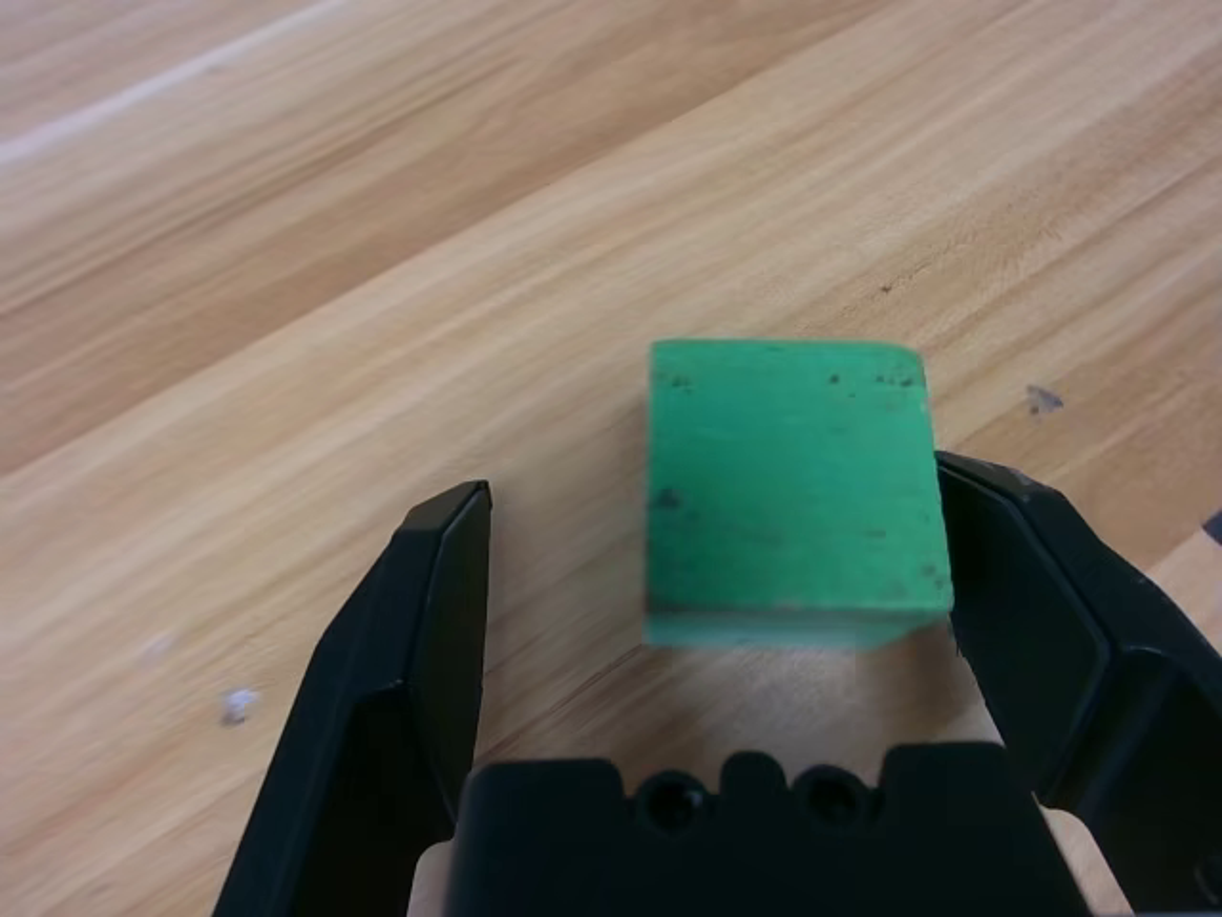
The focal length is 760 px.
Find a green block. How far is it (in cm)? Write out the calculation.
Pixel: (795, 505)
Opposite edges: (650, 491), (938, 495)
Size in the image = √((938 − 650)² + (495 − 491)²) = 288 px
Actual size ≈ 4.0 cm
Depth = focal length × actual size / size in the image = 760 × 4.0 / 288 = 10.6 cm
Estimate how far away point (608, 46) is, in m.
0.19
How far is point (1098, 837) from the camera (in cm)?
8.4
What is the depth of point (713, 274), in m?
0.16
